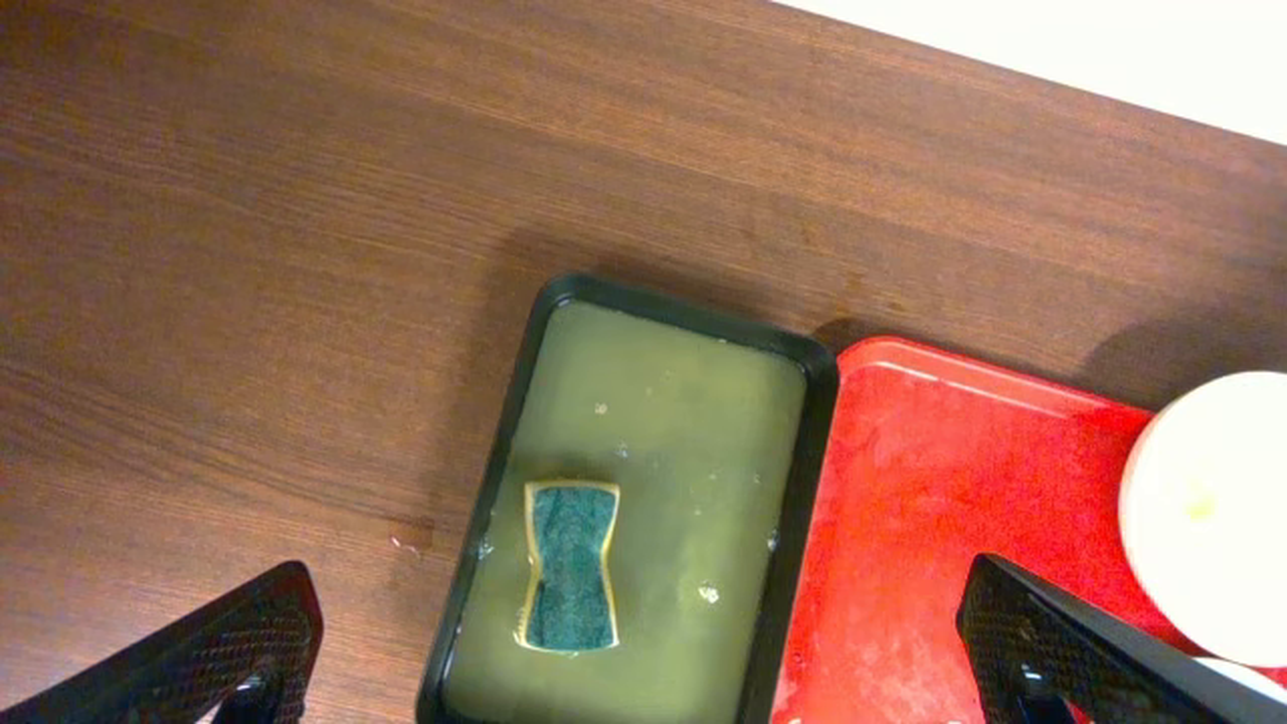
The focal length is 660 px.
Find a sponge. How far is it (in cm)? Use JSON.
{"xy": [570, 505], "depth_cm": 36.8}
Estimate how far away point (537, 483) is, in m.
0.380
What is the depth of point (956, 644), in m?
0.411
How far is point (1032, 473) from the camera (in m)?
0.437
